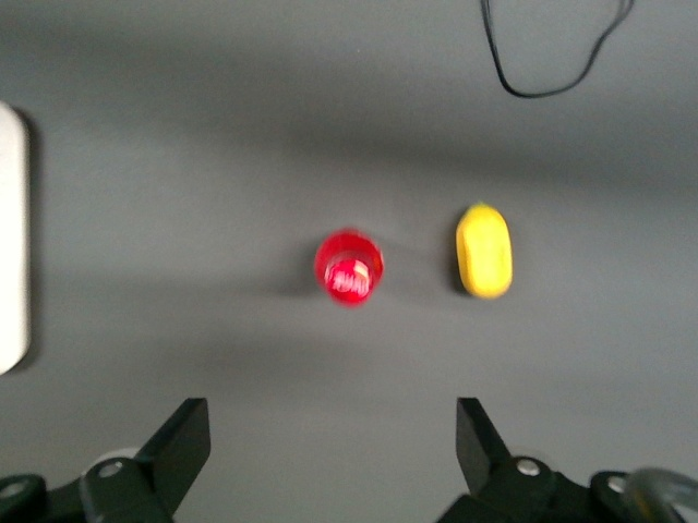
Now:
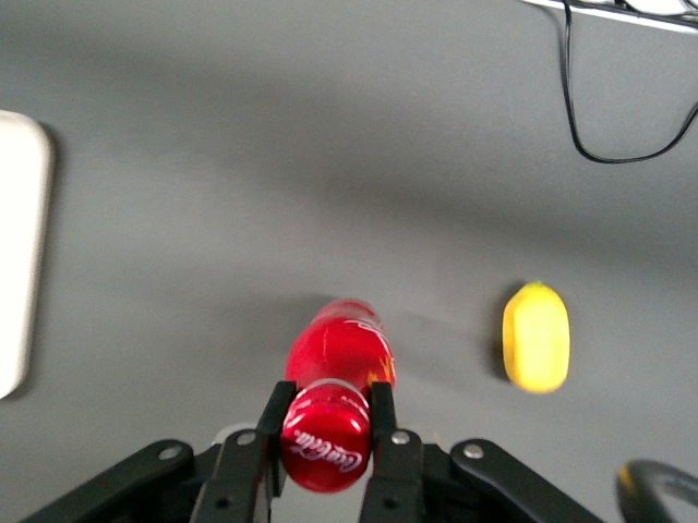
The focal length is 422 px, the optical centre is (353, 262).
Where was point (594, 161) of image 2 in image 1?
[519, 97]
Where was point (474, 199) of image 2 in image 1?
[421, 140]
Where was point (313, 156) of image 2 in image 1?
[275, 115]
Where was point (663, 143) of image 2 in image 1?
[574, 76]
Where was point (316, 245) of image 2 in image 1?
[288, 195]
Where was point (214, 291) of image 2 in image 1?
[201, 246]
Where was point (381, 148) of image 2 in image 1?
[335, 102]
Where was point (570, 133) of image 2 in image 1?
[497, 74]
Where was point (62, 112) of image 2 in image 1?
[31, 94]
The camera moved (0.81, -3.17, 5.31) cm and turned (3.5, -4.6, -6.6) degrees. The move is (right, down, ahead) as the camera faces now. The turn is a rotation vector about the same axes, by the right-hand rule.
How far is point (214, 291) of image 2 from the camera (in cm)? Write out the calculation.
Match in image 1: (201, 246)
Lens distortion: small
With the camera's turn undone = (201, 246) rotated by (-3.5, 4.6, 6.6) degrees = (240, 257)
Disparity in y = 257 - 291 = -34 px
Pixels from centre = 257 - 262 = -5 px
Depth = (focal length * move down - pixels from centre * move ahead) / disparity = (422 * (-3.17) - (-5) * 5.31) / (-34) = (-1337.74 - (-26.55)) / (-34) = -1311.19 / (-34) = 38.6 cm
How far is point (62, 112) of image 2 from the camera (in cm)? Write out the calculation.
Match in image 1: (31, 94)
Lens distortion: small
With the camera's turn undone = (31, 94) rotated by (-3.5, 4.6, 6.6) degrees = (106, 100)
Disparity in x = 106 - 62 = 44 px
Pixels from centre = 106 - 353 = -247 px
Depth = (focal length * move right - pixels from centre * move ahead) / disparity = (422 * 0.81 - (-247) * 5.31) / 44 = (341.82 - (-1311.57)) / 44 = 1653.39 / 44 = 37.6 cm
